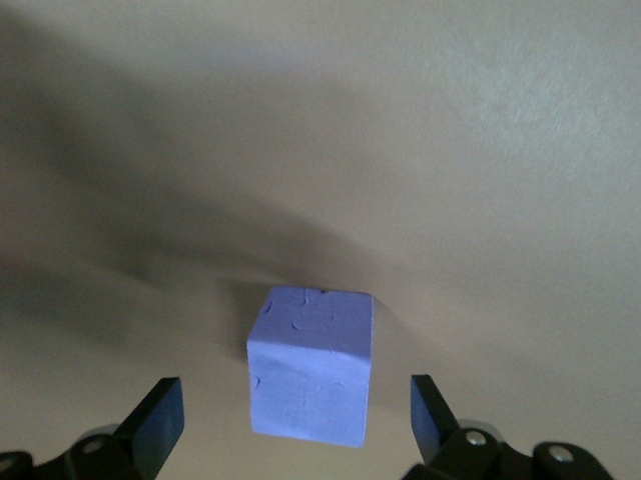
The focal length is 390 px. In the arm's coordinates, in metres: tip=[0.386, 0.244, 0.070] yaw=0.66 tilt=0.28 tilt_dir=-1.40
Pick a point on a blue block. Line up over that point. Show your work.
Blue block: pixel (310, 337)
Where the gripper would land: (304, 355)
Gap right in the image ≈ 0.001 m
Gap up in the image ≈ 0.003 m
Image right, in the arm's axes = (cos(yaw), sin(yaw)) = (cos(0.66), sin(0.66)) = (0.790, 0.613)
Image up, in the arm's axes = (-sin(yaw), cos(yaw)) = (-0.613, 0.790)
Move = gap right × image right + gap up × image up = 0.001 × (0.790, 0.613) + 0.003 × (-0.613, 0.790) = (-0.001, 0.003) m
Target = tip + move = (0.386, 0.244) + (-0.001, 0.003) = (0.385, 0.247) m
Length of the move = √((-0.001)² + 0.003²) = 0.003 m
Lined up before the move (within 0.02 m)? 0.003 < 0.02, so yes
